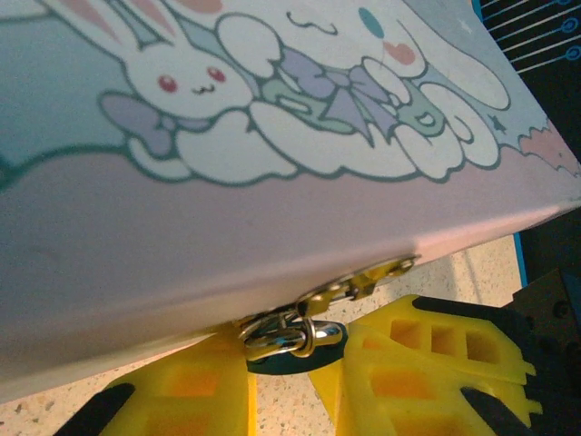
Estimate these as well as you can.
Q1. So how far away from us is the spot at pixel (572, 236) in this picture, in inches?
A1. Depth: 19.9 in.

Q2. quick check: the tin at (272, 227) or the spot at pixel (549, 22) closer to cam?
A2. The tin at (272, 227) is closer.

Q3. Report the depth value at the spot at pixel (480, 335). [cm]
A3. That's 11.8 cm.

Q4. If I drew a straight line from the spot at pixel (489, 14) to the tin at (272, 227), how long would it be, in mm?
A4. roughly 654 mm

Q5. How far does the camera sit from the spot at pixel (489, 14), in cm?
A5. 52.9 cm or so.

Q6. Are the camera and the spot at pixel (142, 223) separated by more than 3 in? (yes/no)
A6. No.

